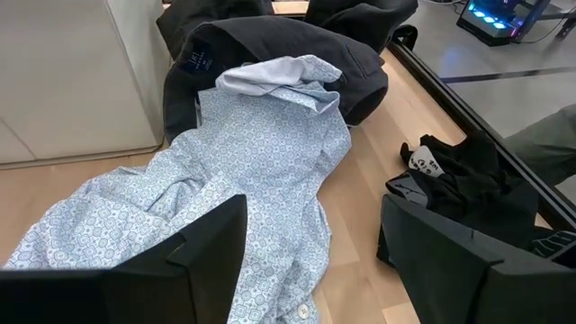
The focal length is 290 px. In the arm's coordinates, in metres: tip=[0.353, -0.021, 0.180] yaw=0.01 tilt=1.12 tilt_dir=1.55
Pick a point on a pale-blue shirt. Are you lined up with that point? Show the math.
Pale-blue shirt: at (261, 171)
Going straight down, the gripper lands: below the image
Offset right in the image ≈ -0.027 m
Offset up in the image ≈ 0.138 m
Image right, in the arm's axes = (cos(yaw), sin(yaw)) = (cos(0.01), sin(0.01)) = (1.000, 0.010)
Image up, in the arm's axes = (-sin(yaw), cos(yaw)) = (-0.010, 1.000)
Move = offset right × image right + offset up × image up = -0.027 × (1.000, 0.010) + 0.138 × (-0.010, 1.000) = (-0.028, 0.138) m
New position = tip + move = (0.353, -0.021) + (-0.028, 0.138) = (0.325, 0.117) m
Distance to move = √((-0.028)² + 0.138²) = 0.141 m
Lined up (within 0.02 m)? 0.141 ≥ 0.02, so no
